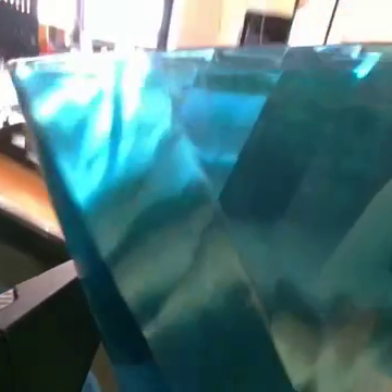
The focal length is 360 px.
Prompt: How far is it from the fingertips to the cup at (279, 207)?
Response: 0.048 m

